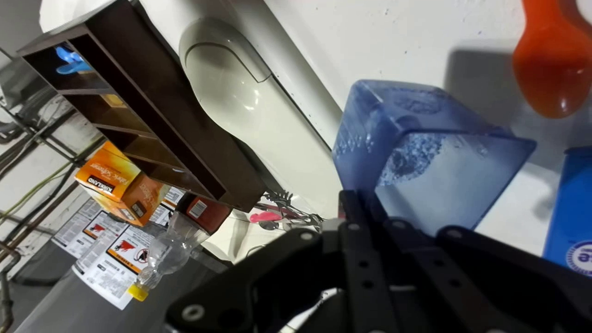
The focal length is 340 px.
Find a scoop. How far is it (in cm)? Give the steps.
Location: (411, 100)
Endpoints: (343, 112), (497, 198)
Apparent size = sqrt((497 - 343)^2 + (198 - 112)^2) = 176 px
True size: about 8.3 cm
Distance = focal length * true size / apparent size = 340 * 8.3 / 176 = 16.0 cm
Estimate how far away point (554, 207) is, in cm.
19.0
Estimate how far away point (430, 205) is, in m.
0.172
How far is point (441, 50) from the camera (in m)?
0.205
